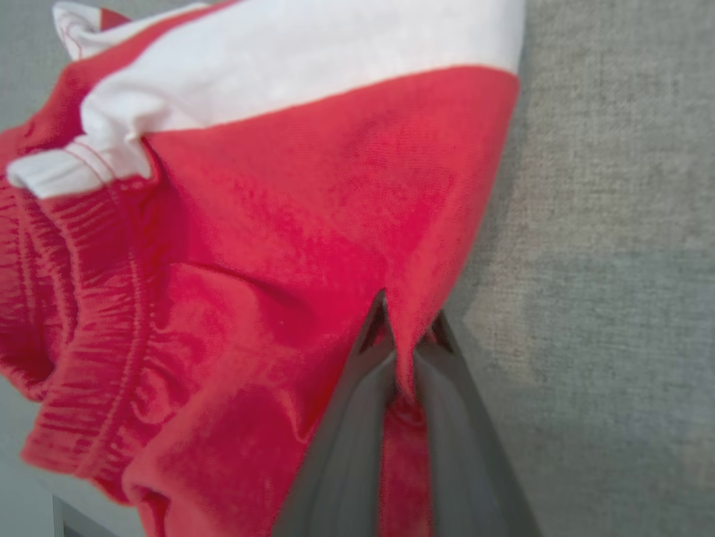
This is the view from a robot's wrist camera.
The z-distance from the camera to point 217,267 is 12.9 centimetres.
The camera is separated from point 91,46 by 12.8 centimetres.
Relative to the camera, point 550,30 sits at a depth of 8.7 centimetres.
